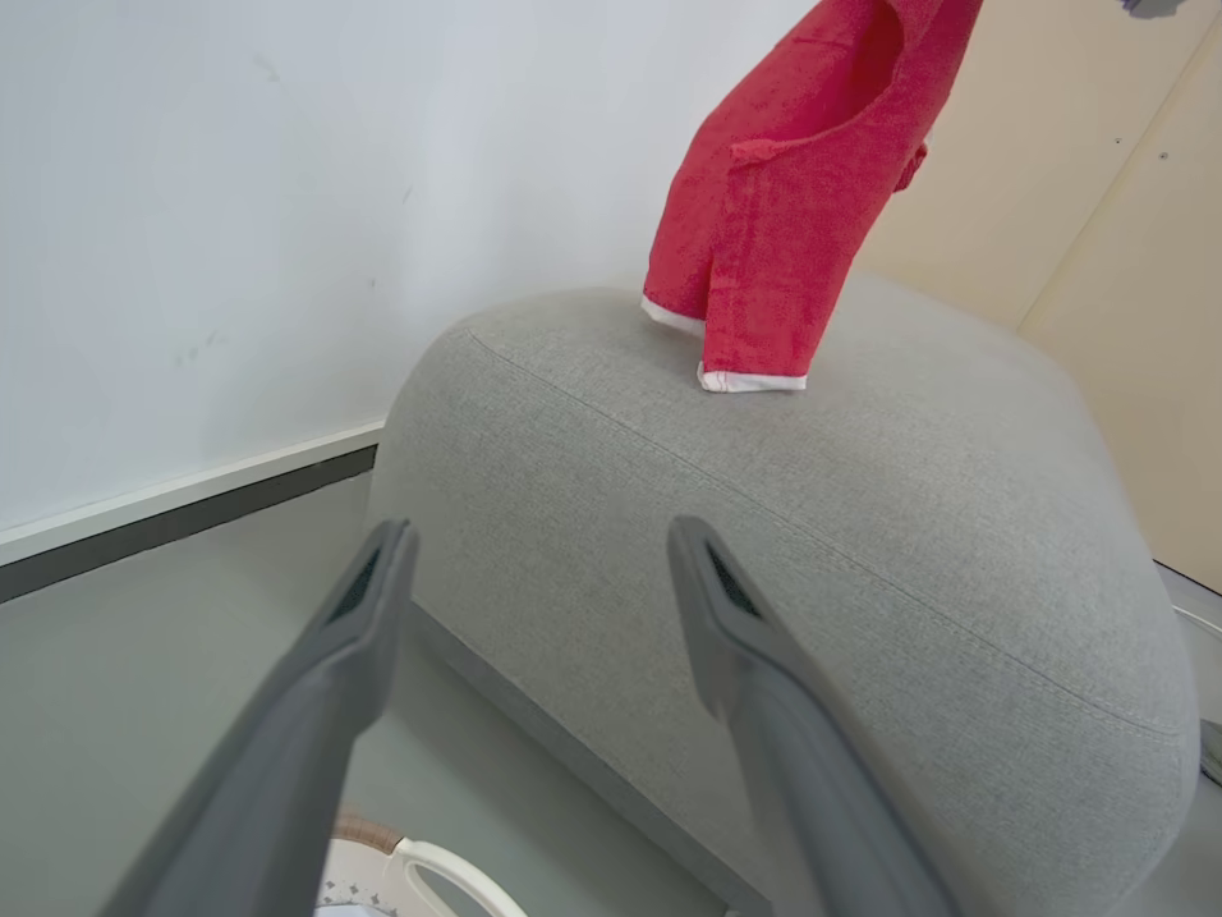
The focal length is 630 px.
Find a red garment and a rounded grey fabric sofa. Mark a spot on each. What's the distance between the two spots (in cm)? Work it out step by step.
Red garment: pixel (781, 192), depth ≈ 37.9 cm
Rounded grey fabric sofa: pixel (857, 536), depth ≈ 34.7 cm
Gap across the image ≈ 21.1 cm
Depth gap = 37.9 − 34.7 = 3.2 cm
Total distance = √(gap across the image² + depth gap²) = √(21.1² + 3.2²) = 21.3 cm
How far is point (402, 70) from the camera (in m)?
0.566
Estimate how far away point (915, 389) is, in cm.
48.9
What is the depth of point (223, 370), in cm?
58.9
